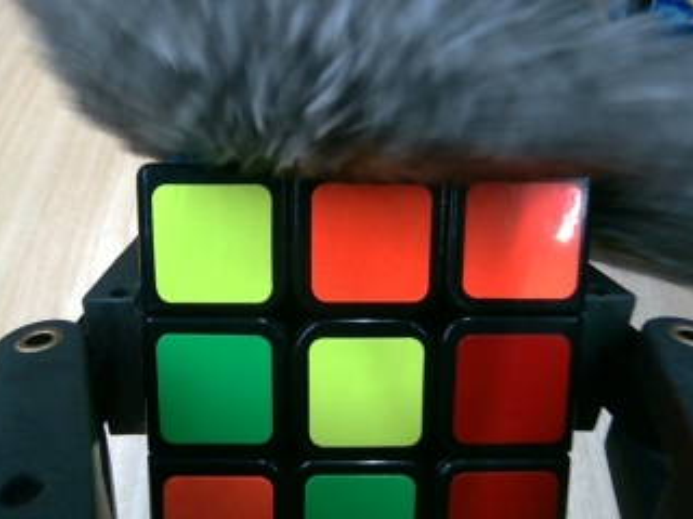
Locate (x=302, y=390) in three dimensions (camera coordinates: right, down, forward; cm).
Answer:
(-0.7, 2.0, 7.1)

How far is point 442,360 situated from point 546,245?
2.3cm

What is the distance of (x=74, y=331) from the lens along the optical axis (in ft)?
0.229

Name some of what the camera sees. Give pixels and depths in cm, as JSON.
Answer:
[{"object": "fluffy grey cloth", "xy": [408, 87], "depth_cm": 5.8}, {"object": "twisty puzzle cube", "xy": [367, 325], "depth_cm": 7.1}]

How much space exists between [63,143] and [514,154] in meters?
0.265

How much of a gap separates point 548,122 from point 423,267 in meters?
0.025

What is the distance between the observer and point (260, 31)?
0.056 m

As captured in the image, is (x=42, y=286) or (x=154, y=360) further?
(x=42, y=286)

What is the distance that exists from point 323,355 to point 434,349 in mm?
17

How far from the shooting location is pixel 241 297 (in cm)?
7.0

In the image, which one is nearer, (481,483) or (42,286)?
(481,483)

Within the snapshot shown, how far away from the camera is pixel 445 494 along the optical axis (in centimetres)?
7.4

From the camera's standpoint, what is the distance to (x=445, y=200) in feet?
0.230

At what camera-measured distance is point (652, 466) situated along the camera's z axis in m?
0.070

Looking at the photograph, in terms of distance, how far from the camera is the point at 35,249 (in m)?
0.215

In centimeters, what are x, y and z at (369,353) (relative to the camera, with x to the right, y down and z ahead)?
(0.3, 1.4, 7.2)

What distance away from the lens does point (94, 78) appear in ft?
0.192
